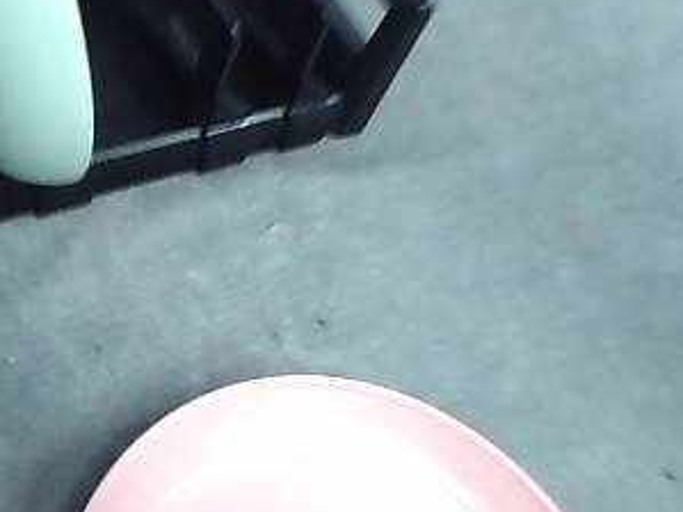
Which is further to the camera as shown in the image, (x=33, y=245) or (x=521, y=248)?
(x=521, y=248)

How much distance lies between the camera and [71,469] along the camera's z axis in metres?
0.350

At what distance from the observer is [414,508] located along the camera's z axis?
389 millimetres

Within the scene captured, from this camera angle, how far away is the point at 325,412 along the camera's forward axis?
1.265 ft

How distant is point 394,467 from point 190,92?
18.1 centimetres

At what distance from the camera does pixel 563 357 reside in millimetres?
471

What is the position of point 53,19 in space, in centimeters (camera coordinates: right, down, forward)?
(-7.6, -6.2, 27.3)

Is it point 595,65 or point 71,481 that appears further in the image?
point 595,65

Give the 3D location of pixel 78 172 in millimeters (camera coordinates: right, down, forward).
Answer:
(-85, -27, 334)

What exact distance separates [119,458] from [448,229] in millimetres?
213

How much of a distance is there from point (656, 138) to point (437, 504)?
28.8 cm

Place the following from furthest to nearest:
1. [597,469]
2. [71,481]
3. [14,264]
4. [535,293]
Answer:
[535,293] > [597,469] > [14,264] > [71,481]

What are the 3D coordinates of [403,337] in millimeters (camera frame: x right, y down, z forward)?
(26, 35, 443)

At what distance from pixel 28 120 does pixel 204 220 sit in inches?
5.42

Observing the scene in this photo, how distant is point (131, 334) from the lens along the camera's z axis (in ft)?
1.281

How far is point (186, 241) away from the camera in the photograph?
1.398 feet

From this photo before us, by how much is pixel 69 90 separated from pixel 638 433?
0.968ft

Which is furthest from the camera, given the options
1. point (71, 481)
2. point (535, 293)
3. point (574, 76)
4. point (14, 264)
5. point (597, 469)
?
point (574, 76)

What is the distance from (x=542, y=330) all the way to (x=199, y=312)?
0.161 meters

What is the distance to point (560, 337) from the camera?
1.568ft

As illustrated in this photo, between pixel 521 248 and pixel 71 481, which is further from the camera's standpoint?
pixel 521 248

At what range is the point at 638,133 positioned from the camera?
58.9 centimetres

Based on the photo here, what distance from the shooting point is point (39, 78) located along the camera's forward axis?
0.942 ft
